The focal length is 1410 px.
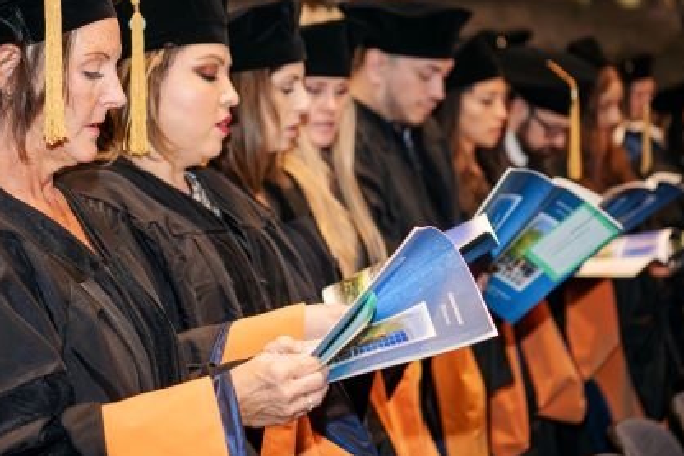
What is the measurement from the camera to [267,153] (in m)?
4.19

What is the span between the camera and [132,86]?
10.7 ft

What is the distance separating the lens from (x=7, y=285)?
2462 mm

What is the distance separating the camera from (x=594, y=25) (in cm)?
1997

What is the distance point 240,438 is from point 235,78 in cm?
194

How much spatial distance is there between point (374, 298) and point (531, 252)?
189 cm

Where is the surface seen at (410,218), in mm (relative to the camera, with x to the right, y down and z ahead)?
(246, -36, 5106)

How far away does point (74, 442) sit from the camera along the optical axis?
2397 mm

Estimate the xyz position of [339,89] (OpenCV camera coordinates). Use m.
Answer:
(-0.01, -0.48, 4.87)

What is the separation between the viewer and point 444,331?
8.23ft

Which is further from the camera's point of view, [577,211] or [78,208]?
[577,211]

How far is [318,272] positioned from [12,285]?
193 cm

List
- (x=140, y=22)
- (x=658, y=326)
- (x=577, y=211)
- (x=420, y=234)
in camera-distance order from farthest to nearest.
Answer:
(x=658, y=326) > (x=577, y=211) > (x=140, y=22) > (x=420, y=234)

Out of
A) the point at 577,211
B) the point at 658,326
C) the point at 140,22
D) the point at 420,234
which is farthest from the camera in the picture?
the point at 658,326

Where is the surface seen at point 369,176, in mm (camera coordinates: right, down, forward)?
(97, -182, 5054)

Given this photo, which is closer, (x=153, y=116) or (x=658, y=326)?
(x=153, y=116)

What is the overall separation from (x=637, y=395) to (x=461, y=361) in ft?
6.57

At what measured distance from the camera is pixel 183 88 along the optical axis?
3523mm

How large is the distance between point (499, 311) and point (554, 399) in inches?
54.9

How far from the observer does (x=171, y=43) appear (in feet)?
11.6

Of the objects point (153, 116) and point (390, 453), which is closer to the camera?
point (153, 116)

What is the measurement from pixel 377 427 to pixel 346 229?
71 centimetres

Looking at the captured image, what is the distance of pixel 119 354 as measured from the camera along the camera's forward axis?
102 inches
